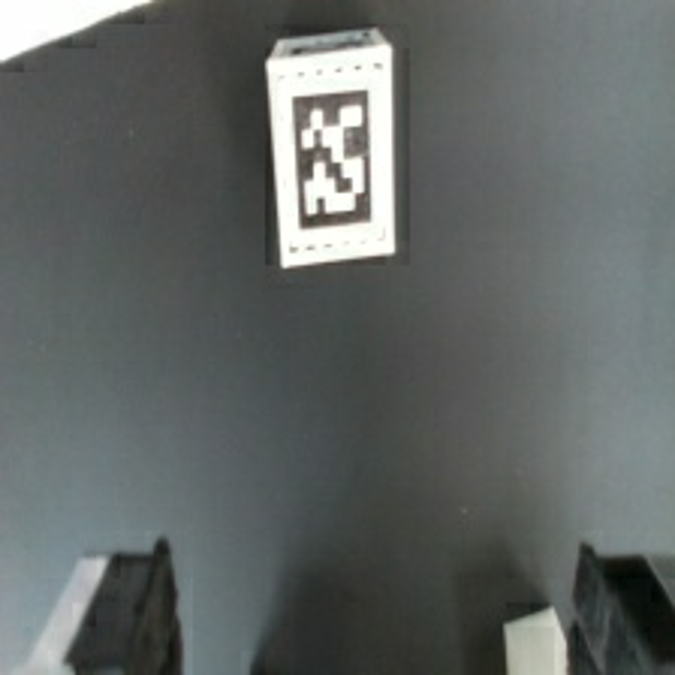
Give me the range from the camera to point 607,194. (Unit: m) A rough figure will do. I'd estimate 0.16 m.
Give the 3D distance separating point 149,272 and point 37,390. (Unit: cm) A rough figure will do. I'd say 5 cm.
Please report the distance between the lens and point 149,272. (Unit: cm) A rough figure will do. 16 cm from the camera.
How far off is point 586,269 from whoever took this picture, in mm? The depth is 164 mm.
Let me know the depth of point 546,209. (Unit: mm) Point 546,209 sits about 159 mm away.
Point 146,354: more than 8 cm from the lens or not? Yep.
